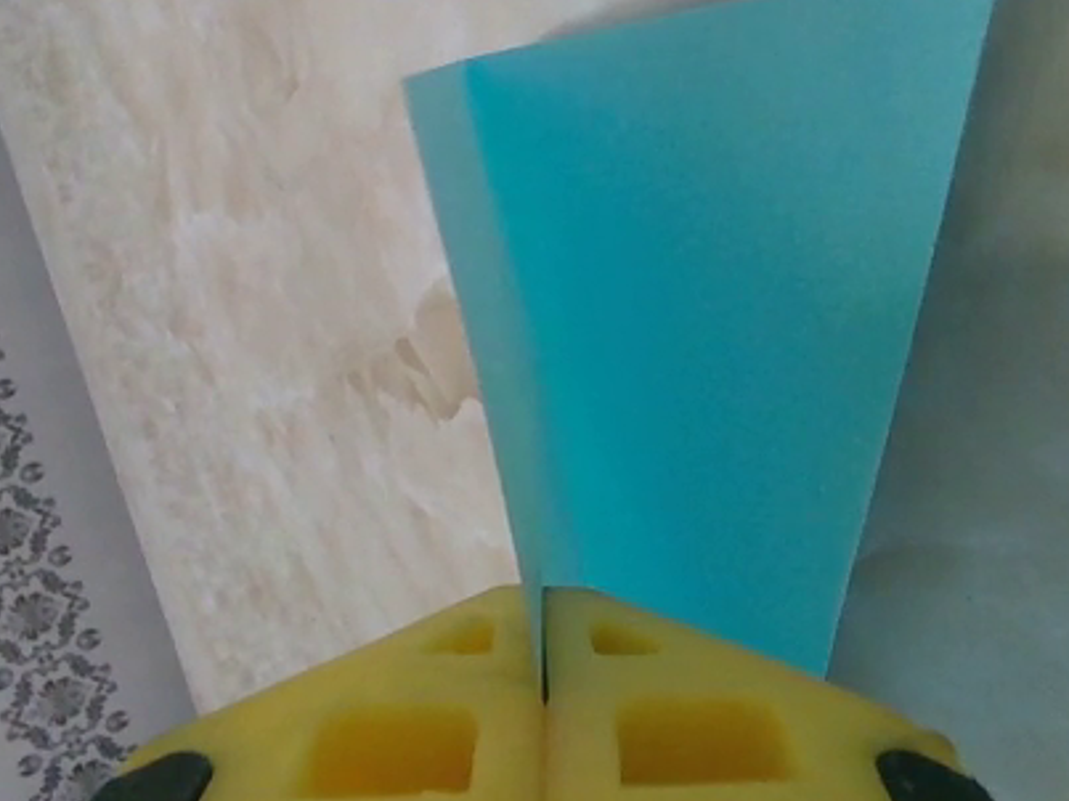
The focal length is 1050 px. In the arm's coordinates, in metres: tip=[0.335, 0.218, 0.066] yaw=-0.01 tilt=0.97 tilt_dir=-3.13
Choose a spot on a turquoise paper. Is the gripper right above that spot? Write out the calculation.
Turquoise paper: at (693, 197)
Where the gripper would land: (927, 426)
Error right in the image ≈ -0.034 m
Error up in the image ≈ 0.020 m
Image right, in the arm's axes = (cos(yaw), sin(yaw)) = (cos(-0.01), sin(-0.01)) = (1.000, -0.010)
Image up, in the arm's axes = (-sin(yaw), cos(yaw)) = (0.010, 1.000)
Move = error right × image right + error up × image up = -0.034 × (1.000, -0.010) + 0.020 × (0.010, 1.000) = (-0.034, 0.020) m
Target = tip + move = (0.335, 0.218) + (-0.034, 0.020) = (0.301, 0.238) m
Distance to move = √((-0.034)² + 0.020²) = 0.039 m
Lined up (within 0.02 m)? 0.039 ≥ 0.02, so no
